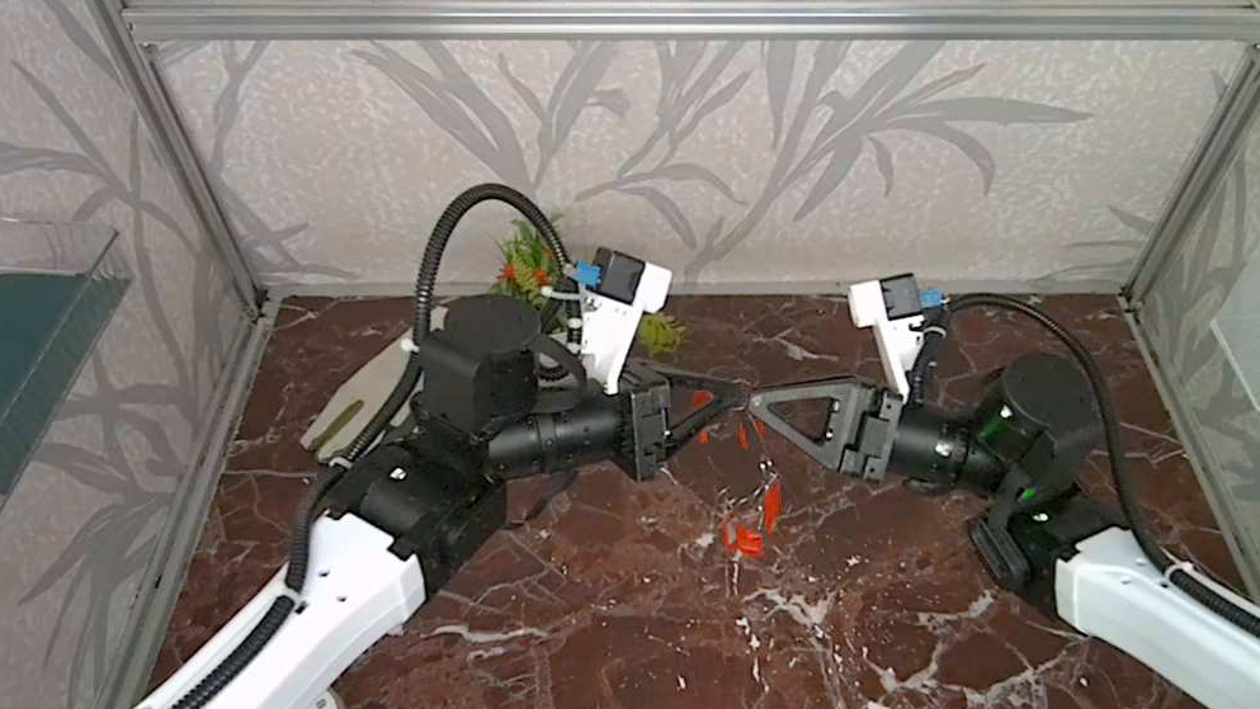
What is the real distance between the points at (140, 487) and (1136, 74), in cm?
120.5
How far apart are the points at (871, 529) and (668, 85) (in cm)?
54.6
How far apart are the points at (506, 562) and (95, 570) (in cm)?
41.3
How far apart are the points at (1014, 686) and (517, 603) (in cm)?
49.6
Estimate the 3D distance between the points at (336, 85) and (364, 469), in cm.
65.5
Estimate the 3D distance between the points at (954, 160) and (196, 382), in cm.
97.9
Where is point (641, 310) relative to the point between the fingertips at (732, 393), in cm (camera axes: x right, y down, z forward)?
-6.5, -5.7, -5.9
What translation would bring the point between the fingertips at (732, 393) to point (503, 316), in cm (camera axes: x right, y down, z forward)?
-14.7, -4.9, -11.8
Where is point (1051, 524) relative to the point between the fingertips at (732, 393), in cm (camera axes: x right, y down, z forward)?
21.0, 8.7, -5.0
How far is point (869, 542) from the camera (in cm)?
100.5
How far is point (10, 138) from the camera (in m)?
0.836
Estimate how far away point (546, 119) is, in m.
1.092
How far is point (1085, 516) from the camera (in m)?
0.627
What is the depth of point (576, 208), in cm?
119.2
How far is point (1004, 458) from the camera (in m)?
0.630
